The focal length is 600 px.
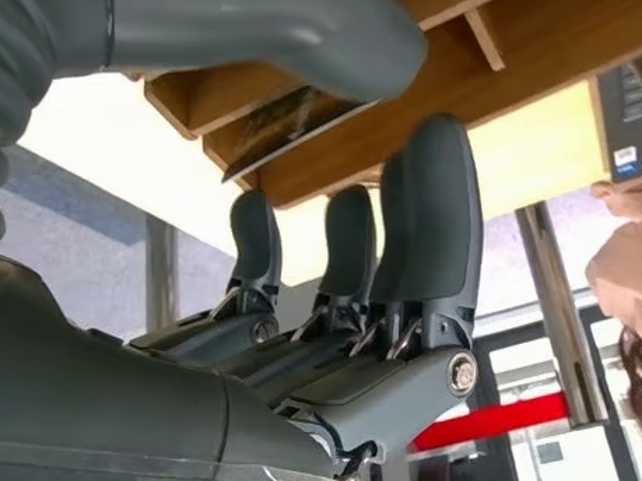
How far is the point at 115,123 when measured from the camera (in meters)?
0.377

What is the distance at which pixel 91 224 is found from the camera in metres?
1.851

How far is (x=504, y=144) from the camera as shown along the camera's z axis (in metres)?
0.441

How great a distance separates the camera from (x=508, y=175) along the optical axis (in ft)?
1.582

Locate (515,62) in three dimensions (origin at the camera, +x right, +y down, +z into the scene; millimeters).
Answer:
(60, -55, 179)

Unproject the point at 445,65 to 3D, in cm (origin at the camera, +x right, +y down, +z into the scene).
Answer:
(4.1, -5.7, 19.4)

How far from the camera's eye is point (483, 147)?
0.443m

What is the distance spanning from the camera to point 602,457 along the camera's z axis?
9.230 feet

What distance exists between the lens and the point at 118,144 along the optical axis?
39.7 centimetres

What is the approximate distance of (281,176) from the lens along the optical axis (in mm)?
220

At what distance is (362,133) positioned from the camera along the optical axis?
8.04 inches
